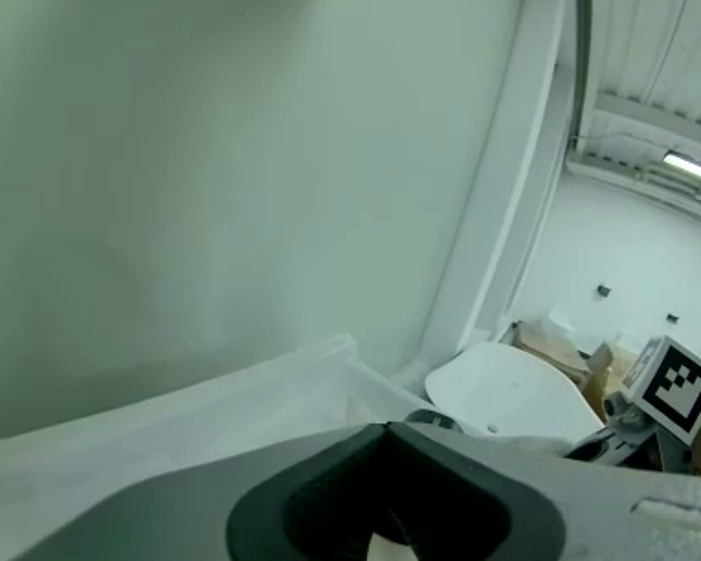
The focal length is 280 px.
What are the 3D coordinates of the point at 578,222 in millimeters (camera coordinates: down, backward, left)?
(-887, -3246, -3349)

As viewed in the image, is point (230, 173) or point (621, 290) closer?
point (230, 173)

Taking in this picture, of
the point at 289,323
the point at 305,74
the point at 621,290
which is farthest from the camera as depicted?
the point at 621,290

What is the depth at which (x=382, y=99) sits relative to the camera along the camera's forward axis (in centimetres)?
48.6

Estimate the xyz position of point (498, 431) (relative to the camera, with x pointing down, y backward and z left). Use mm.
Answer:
(838, -1266, -787)

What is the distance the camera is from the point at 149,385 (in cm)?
32.7

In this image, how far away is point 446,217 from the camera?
951mm

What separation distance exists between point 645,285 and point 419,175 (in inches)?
175.53

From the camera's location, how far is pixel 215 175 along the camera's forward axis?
320 mm

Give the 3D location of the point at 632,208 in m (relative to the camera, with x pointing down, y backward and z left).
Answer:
(-1.092, -2.738, -4.013)

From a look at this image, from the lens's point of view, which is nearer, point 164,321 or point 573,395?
point 164,321

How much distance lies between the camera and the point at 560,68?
1.511 m

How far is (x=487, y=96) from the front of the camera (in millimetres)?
868

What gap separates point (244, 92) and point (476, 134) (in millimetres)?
910

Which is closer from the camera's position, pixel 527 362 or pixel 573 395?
pixel 573 395

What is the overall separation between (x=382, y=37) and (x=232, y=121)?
13.44 inches

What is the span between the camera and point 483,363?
4.590ft

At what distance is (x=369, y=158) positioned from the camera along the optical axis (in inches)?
20.70

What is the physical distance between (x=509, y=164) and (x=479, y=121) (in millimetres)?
214

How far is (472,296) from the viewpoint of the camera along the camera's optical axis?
3.531 feet

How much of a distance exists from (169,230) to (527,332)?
6.937ft

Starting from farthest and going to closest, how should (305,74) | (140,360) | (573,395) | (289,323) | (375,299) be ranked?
(573,395), (375,299), (289,323), (305,74), (140,360)

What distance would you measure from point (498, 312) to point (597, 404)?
960 millimetres
